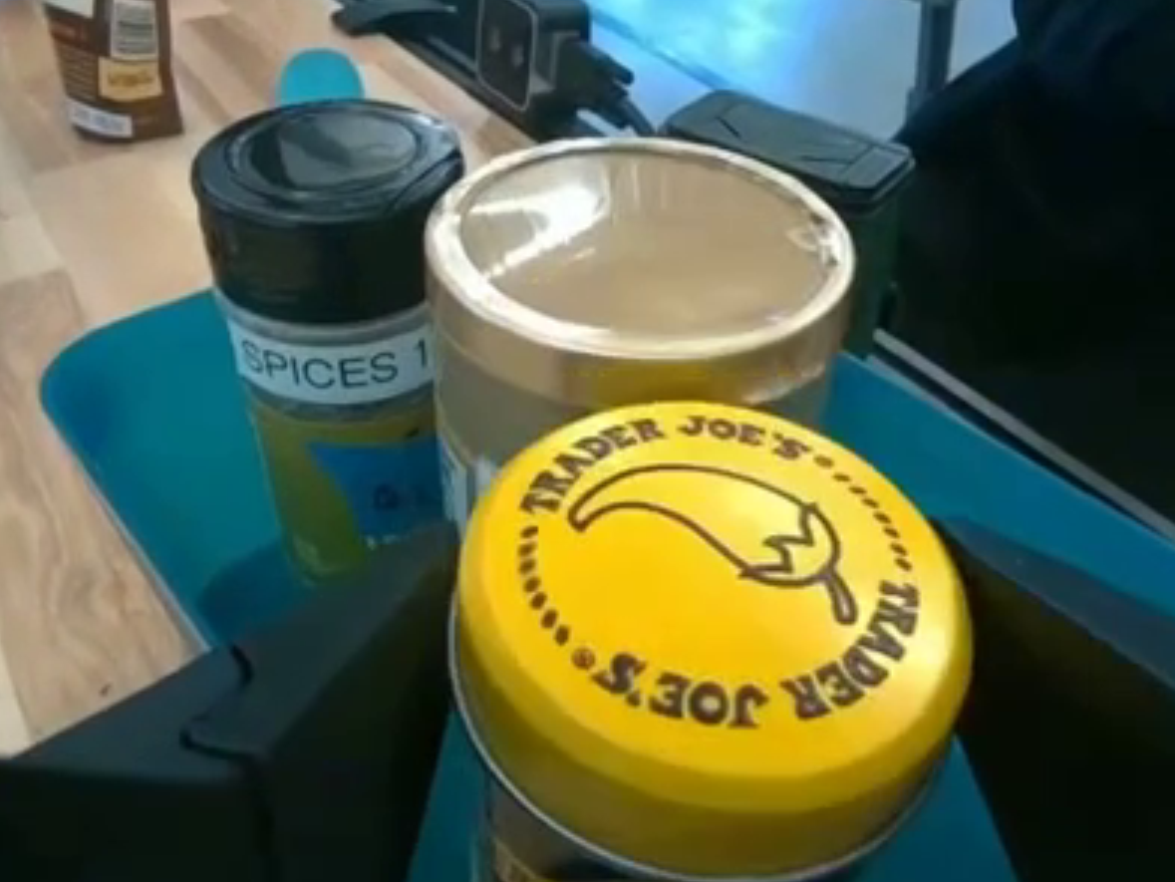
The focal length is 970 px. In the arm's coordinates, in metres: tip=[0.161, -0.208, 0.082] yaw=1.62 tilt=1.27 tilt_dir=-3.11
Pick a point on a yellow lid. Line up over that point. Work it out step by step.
Yellow lid: at (707, 632)
Going straight down, the gripper lands at: (705, 566)
Error right in the image: about -0.003 m
Error up in the image: about -0.024 m
Image right, in the arm's axes = (cos(yaw), sin(yaw)) = (cos(1.62), sin(1.62)) = (-0.049, 0.999)
Image up, in the arm's axes = (-sin(yaw), cos(yaw)) = (-0.999, -0.049)
Move = error right * image right + error up * image up = -0.003 * (-0.049, 0.999) + (-0.024) * (-0.999, -0.049) = (0.024, -0.002) m
Target = tip + move = (0.161, -0.208) + (0.024, -0.002) = (0.185, -0.210) m
Distance to move = sqrt(0.024^2 + (-0.002)^2) = 0.024 m
Lined up already (within 0.02 m)? 0.024 >= 0.02, so no
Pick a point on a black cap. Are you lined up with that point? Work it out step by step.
Black cap: at (327, 300)
Going straight down, the gripper lands at: (705, 566)
Error right in the image: about -0.055 m
Error up in the image: about 0.056 m
Image right, in the arm's axes = (cos(yaw), sin(yaw)) = (cos(1.62), sin(1.62)) = (-0.049, 0.999)
Image up, in the arm's axes = (-sin(yaw), cos(yaw)) = (-0.999, -0.049)
Move = error right * image right + error up * image up = -0.055 * (-0.049, 0.999) + 0.056 * (-0.999, -0.049) = (-0.053, -0.058) m
Target = tip + move = (0.161, -0.208) + (-0.053, -0.058) = (0.108, -0.266) m
Distance to move = sqrt((-0.053)^2 + (-0.058)^2) = 0.079 m
Lined up (within 0.02 m)? 0.079 >= 0.02, so no
